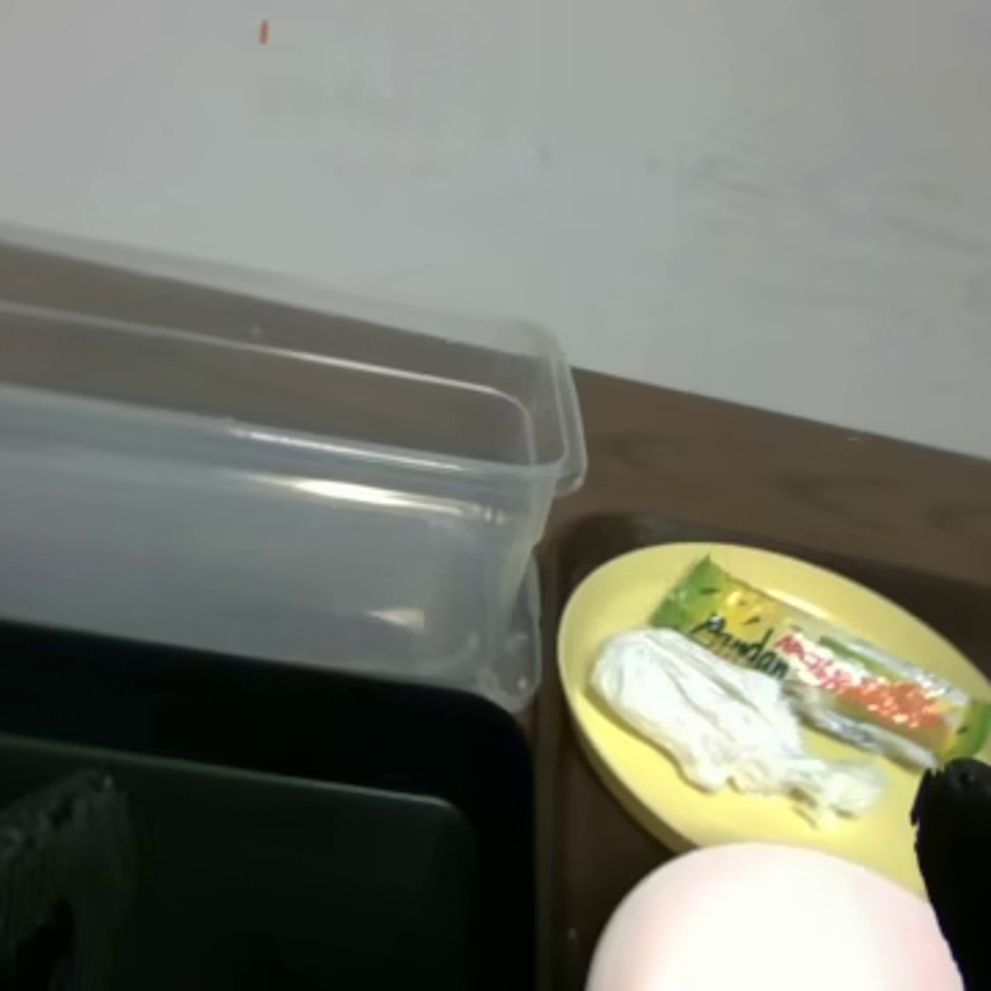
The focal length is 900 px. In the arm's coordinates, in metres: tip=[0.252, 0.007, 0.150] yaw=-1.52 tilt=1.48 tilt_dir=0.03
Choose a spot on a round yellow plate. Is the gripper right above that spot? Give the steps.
Round yellow plate: at (692, 816)
Going straight down, the gripper lands: below the picture
Gap right in the picture ≈ 0.095 m
Gap up in the picture ≈ 0.135 m
Picture right, in the arm's axes = (cos(yaw), sin(yaw)) = (cos(-1.52), sin(-1.52)) = (0.051, -0.999)
Picture up, in the arm's axes = (-sin(yaw), cos(yaw)) = (0.999, 0.051)
Move = gap right · picture right + gap up · picture up = 0.095 · (0.051, -0.999) + 0.135 · (0.999, 0.051) = (0.140, -0.088) m
Goal = tip + move = (0.252, 0.007) + (0.140, -0.088) = (0.392, -0.081) m
Distance to move = √(0.140² + (-0.088)²) = 0.165 m
Lined up (within 0.02 m)? 0.165 ≥ 0.02, so no
